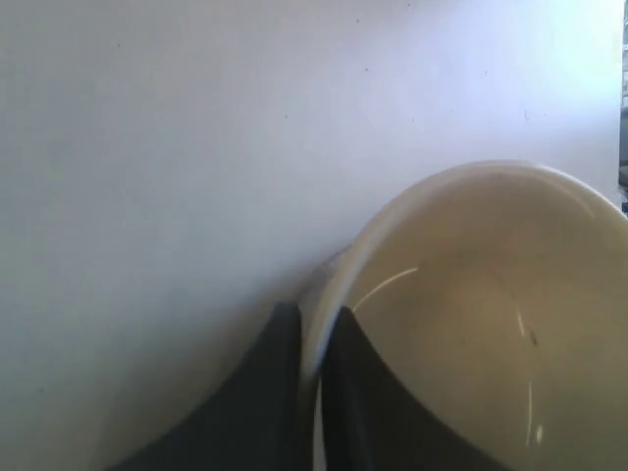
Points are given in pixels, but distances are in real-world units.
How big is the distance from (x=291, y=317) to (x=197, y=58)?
97 mm

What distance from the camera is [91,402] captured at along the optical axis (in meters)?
0.129

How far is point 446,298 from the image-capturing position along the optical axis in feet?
0.562

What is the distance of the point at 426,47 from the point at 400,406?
19.1 centimetres

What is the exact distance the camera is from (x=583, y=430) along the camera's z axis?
0.504 feet

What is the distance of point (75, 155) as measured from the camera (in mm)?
134

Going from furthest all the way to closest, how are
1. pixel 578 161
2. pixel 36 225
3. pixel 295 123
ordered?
pixel 578 161
pixel 295 123
pixel 36 225

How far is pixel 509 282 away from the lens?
16.6 centimetres

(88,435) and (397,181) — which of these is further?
(397,181)

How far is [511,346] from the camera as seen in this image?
16.7cm

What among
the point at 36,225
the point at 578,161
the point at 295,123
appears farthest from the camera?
the point at 578,161

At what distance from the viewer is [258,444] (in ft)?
0.207

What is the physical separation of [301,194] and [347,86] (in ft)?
0.170

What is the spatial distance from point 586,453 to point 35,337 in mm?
164

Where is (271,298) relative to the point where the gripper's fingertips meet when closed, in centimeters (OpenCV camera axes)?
(-1.3, -0.4, 4.3)

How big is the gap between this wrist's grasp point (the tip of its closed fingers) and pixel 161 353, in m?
0.048

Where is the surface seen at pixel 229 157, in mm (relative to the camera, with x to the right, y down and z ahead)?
(-28, -20, 161)

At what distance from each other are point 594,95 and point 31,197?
0.333m

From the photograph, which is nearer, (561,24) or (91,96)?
(91,96)

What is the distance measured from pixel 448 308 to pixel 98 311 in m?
0.113

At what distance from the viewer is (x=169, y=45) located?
0.508ft

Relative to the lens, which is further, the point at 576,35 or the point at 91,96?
the point at 576,35

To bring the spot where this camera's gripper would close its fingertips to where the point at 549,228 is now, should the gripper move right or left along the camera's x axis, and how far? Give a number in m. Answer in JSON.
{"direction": "right", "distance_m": 0.072}

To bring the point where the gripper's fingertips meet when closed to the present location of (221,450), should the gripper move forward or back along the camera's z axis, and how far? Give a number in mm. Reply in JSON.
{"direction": "back", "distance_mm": 59}

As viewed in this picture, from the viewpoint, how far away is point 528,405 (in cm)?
16.2

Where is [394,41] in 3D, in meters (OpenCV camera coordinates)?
(0.037, -0.077, 0.216)

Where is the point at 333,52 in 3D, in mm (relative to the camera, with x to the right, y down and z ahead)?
(8, -65, 194)
